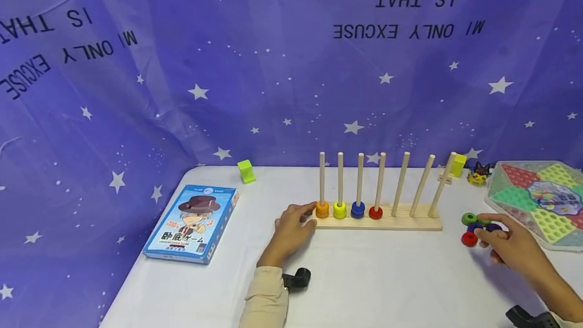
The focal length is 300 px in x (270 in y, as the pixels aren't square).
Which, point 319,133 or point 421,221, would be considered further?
point 319,133

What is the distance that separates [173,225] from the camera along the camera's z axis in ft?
2.17

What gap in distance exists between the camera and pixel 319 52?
1.806 ft

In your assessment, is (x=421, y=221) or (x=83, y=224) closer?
(x=83, y=224)

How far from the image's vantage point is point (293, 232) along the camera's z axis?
1.926ft

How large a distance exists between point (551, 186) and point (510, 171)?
0.09m

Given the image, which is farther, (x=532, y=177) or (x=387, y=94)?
(x=532, y=177)

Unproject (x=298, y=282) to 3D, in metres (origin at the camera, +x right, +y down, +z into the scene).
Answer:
(0.013, 0.233, 0.552)

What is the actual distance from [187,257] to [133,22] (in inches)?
19.18

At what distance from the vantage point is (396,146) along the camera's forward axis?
2.376 ft

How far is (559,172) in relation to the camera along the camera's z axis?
2.256 ft

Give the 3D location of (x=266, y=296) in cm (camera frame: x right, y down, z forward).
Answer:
(-3.8, 23.1, 49.9)

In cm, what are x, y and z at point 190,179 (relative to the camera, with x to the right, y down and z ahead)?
(-25.4, 4.1, 79.2)

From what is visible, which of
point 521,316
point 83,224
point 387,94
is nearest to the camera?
point 521,316

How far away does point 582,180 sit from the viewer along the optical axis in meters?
0.67

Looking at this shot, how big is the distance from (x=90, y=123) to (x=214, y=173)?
332 mm

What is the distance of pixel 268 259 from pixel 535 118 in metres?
0.67

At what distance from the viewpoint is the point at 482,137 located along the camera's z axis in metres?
0.69

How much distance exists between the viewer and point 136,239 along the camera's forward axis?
0.70 meters

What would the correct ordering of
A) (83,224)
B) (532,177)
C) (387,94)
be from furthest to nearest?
(532,177) → (387,94) → (83,224)

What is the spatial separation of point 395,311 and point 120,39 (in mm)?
703

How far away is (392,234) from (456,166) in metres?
0.25

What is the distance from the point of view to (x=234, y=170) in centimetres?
81.3
